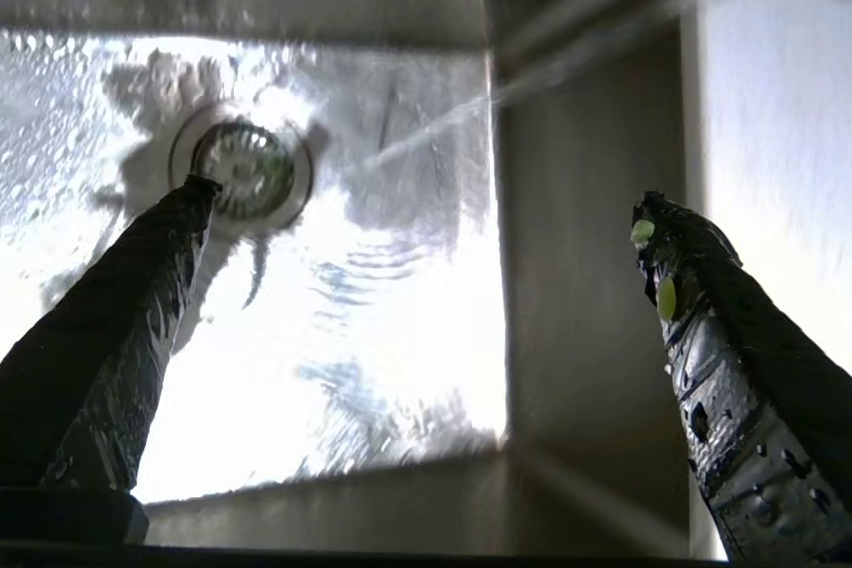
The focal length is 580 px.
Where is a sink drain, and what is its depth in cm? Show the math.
Position in the image: (239, 146)
Opposite edges: (176, 144), (307, 197)
Apparent span = √((307 − 176)² + (197 − 144)²) = 141 px
Physical span ≈ 11.3 cm
Distance from the camera = focal length × physical span ÷ apparent span = 580 × 11.3 ÷ 141 = 46.5 cm
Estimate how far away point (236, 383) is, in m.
0.480
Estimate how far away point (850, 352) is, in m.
0.388
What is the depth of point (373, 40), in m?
0.470
